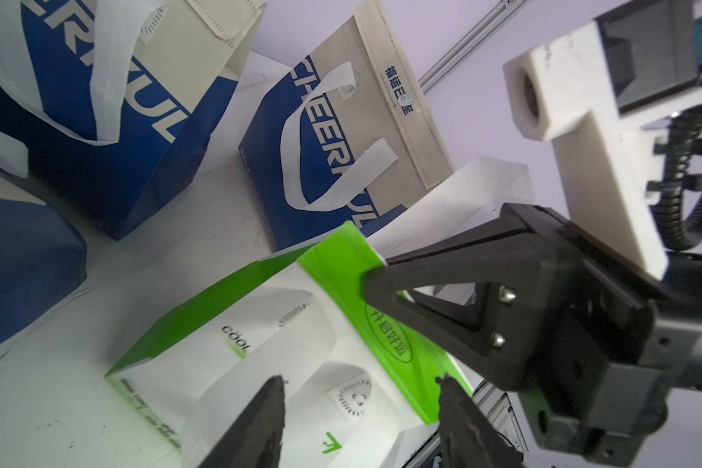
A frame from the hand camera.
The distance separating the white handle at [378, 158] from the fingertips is 22 cm.
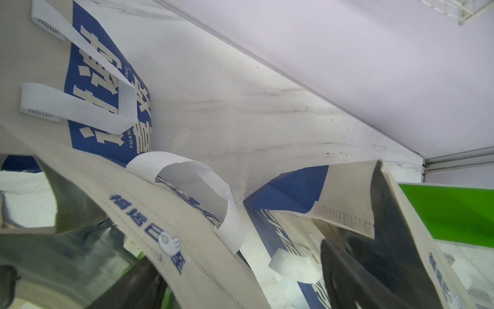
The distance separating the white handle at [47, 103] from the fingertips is 21 cm.
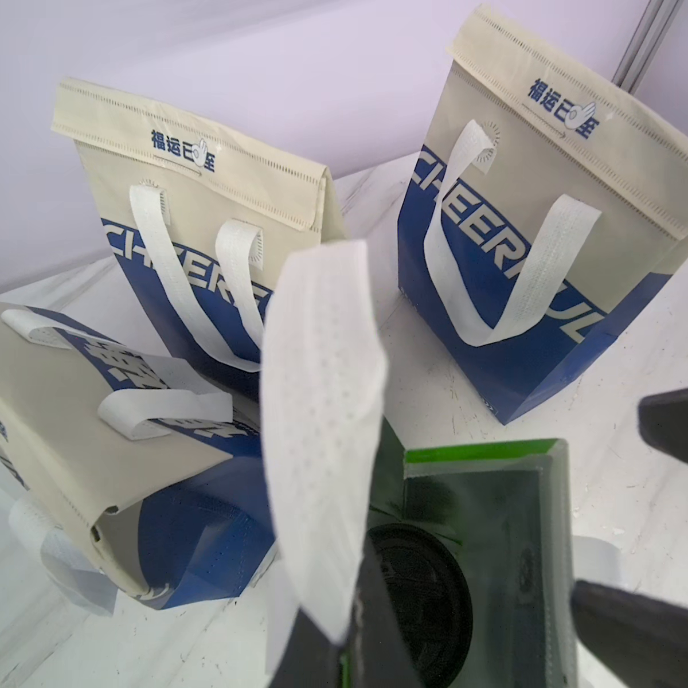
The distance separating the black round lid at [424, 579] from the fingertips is 17 cm.
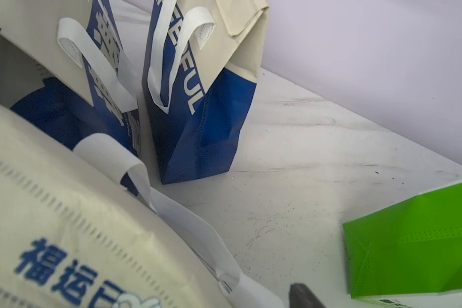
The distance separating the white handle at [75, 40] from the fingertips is 20 cm.
